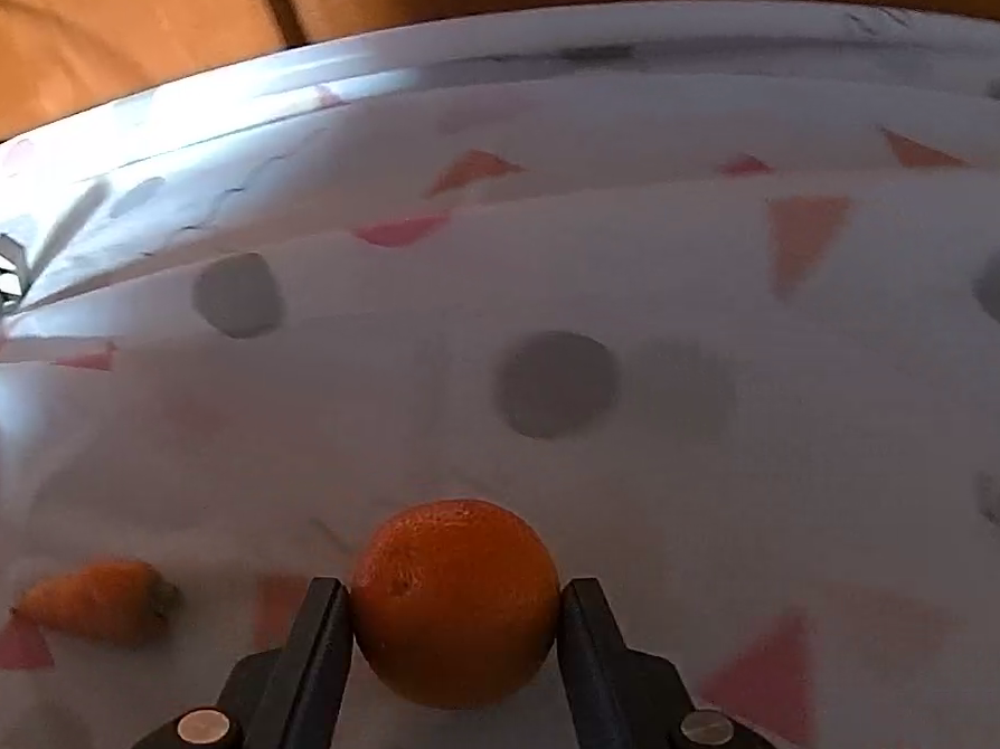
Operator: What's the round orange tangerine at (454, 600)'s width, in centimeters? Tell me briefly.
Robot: To grasp the round orange tangerine at (454, 600), the gripper must open about 3.6 cm.
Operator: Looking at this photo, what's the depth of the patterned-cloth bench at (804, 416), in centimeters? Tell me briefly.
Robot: Relative to the camera, the patterned-cloth bench at (804, 416) sits at a depth of 14.6 cm.
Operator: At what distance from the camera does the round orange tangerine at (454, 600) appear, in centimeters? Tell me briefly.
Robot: The distance between the lens and the round orange tangerine at (454, 600) is 10.8 cm.
